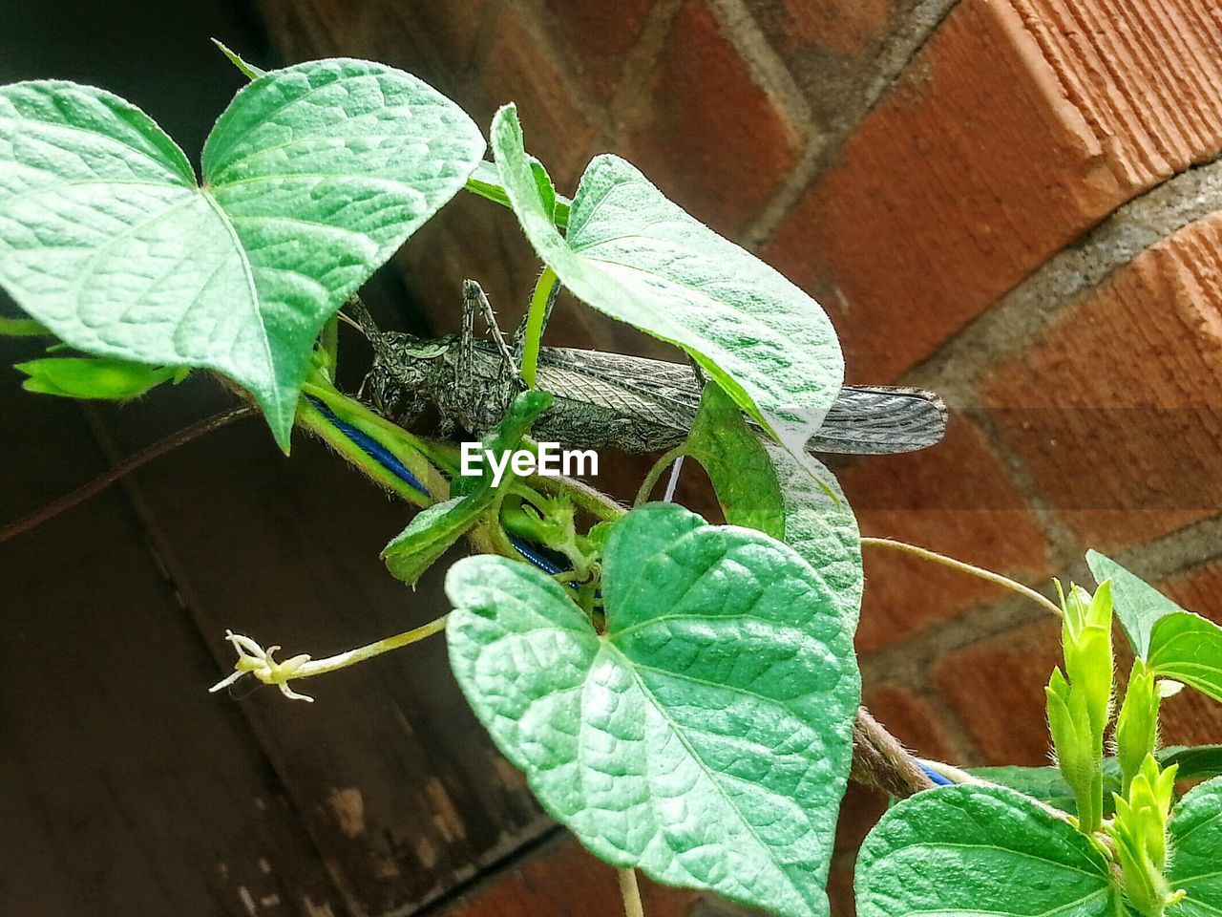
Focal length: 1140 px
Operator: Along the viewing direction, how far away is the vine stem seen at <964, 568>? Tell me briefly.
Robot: 12.1 centimeters or so.
